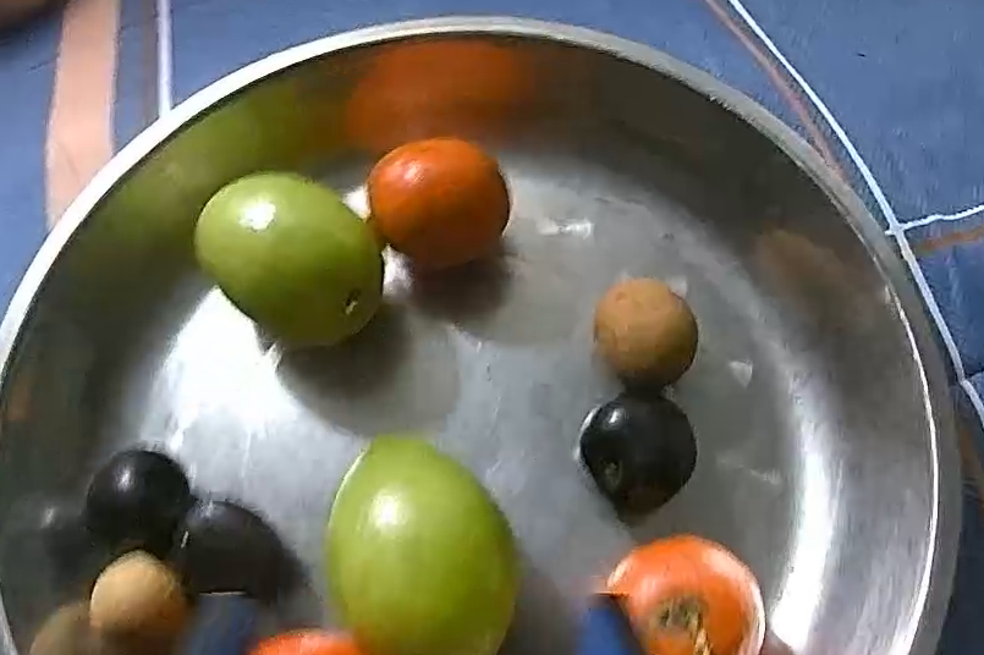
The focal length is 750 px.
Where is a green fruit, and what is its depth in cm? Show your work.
Location: (417, 541)
Endpoints: (326, 554), (516, 554)
Apparent span = 516 - 326 = 190 px
Actual span: about 3.7 cm
Depth = focal length * actual span / apparent span = 750 * 3.7 / 190 = 14.6 cm
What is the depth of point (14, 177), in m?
0.22
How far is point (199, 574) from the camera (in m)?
0.16
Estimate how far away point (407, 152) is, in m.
0.17
